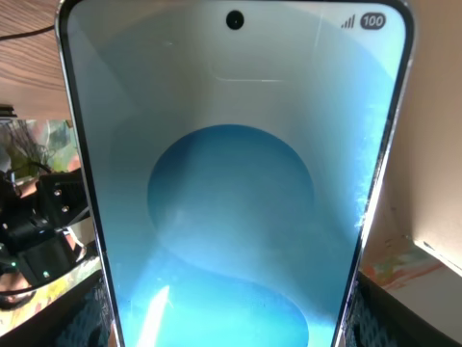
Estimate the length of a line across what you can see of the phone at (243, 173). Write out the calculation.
Physical span ≈ 7.0 cm
Opposite edges: (84, 173), (382, 173)
Span in the image = 382 − 84 = 298 px
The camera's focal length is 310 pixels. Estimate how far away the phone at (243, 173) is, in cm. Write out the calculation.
Distance from the camera = focal length × physical span ÷ span in the image = 310 × 7.0 ÷ 298 = 7.3 cm
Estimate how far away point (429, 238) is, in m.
0.920
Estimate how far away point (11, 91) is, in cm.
48.1
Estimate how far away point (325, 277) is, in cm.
8.5
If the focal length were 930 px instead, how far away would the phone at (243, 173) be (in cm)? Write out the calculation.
Distance from the camera = focal length × physical span ÷ span in the image = 930 × 7.0 ÷ 298 = 21.8 cm
